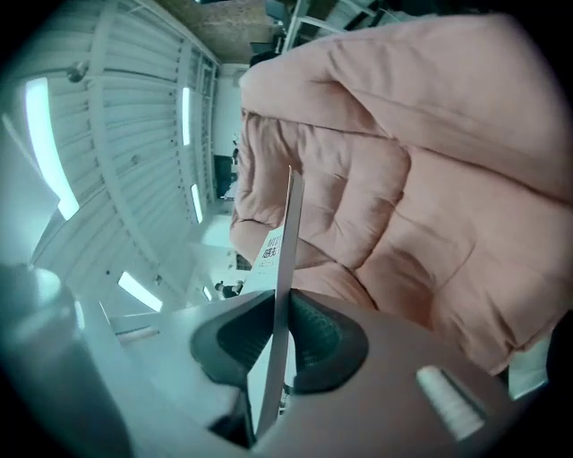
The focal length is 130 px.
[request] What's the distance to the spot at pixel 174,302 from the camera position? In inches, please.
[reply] 110.1 inches.
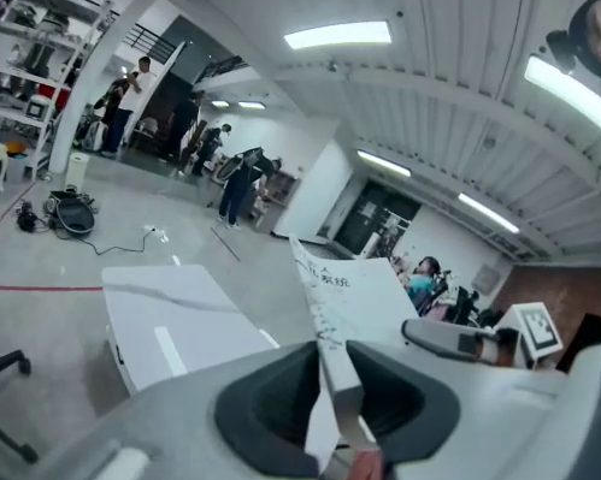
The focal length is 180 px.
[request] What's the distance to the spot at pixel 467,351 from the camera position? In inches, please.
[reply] 4.0 inches.
